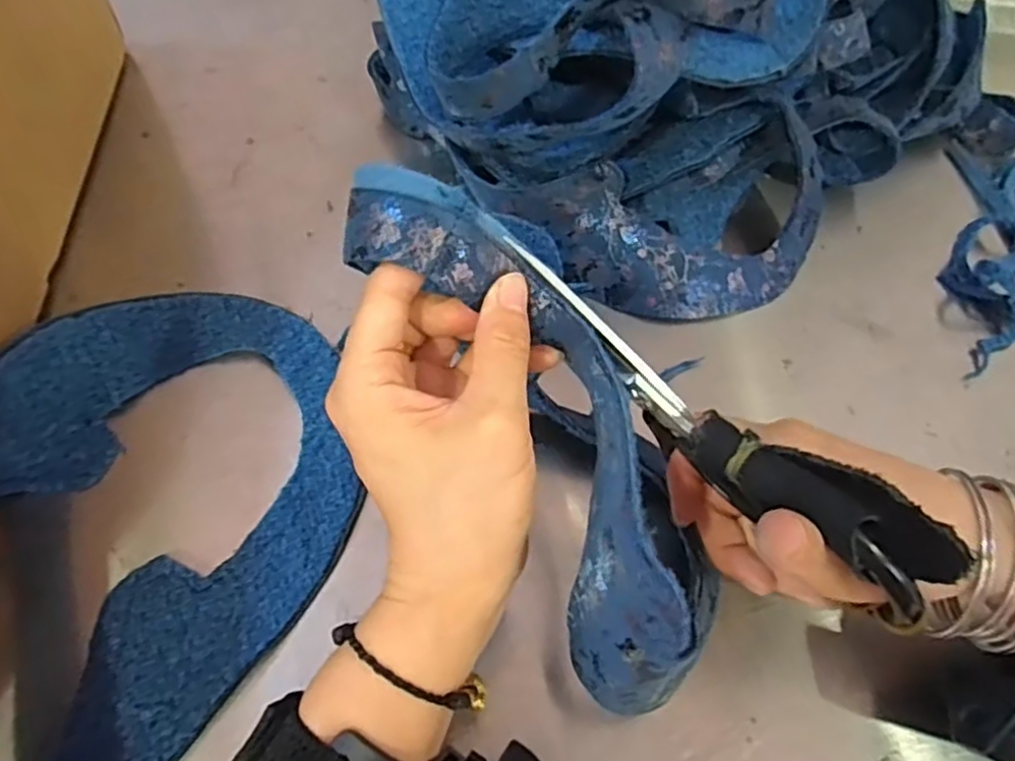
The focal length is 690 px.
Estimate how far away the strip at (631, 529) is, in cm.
24.2
